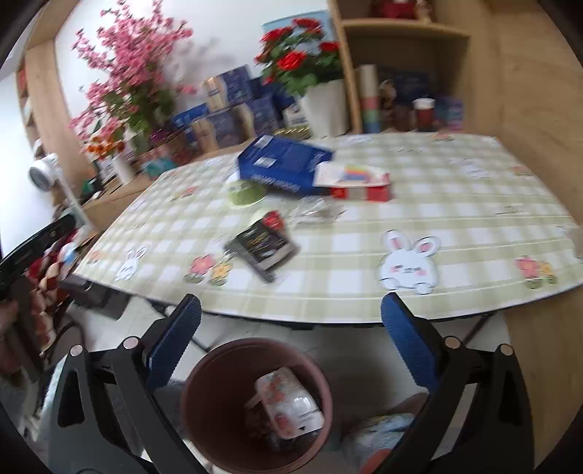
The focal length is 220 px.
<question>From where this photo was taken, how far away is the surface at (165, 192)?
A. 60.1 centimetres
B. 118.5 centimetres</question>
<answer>A</answer>
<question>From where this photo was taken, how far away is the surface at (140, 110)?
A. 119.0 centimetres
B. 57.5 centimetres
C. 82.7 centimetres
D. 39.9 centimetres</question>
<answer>C</answer>
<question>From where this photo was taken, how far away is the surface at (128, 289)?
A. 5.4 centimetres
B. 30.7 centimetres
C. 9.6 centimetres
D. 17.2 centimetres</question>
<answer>B</answer>
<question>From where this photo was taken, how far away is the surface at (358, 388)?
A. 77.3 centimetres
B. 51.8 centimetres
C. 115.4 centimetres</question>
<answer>B</answer>
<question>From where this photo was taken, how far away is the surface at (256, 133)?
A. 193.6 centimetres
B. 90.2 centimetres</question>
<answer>B</answer>
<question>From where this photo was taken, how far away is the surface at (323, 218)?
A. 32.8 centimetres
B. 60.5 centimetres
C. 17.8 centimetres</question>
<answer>A</answer>
